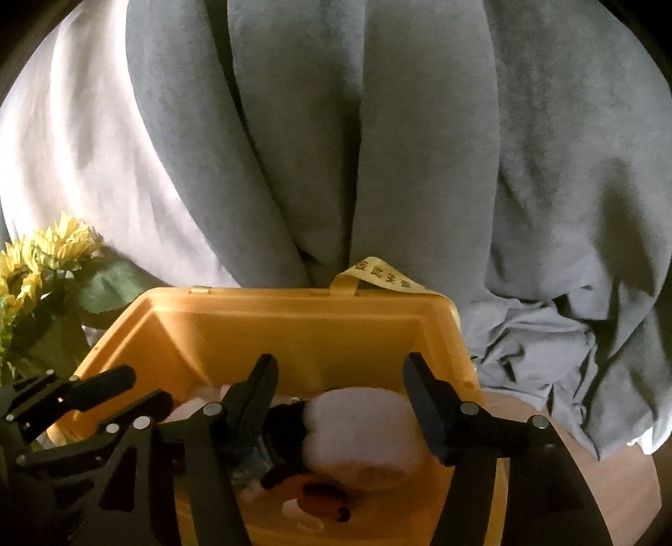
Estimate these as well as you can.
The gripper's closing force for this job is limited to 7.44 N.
Which object lies further away from the lens, the yellow bin at (x=293, y=328) or pixel (x=431, y=318)? Answer: the yellow bin at (x=293, y=328)
Which of these is closer to the viewer: pixel (x=354, y=420) or pixel (x=408, y=251)? Answer: pixel (x=354, y=420)
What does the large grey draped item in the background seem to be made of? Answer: Soft woven fabric
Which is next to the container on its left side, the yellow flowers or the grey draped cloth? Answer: The yellow flowers
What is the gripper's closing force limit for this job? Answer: The closing force limit is 7.44 N.
How much extra distance from the camera does pixel (x=247, y=187) have compared with pixel (x=447, y=104)? A rough figure will do. Answer: 6cm
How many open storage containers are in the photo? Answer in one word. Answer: One
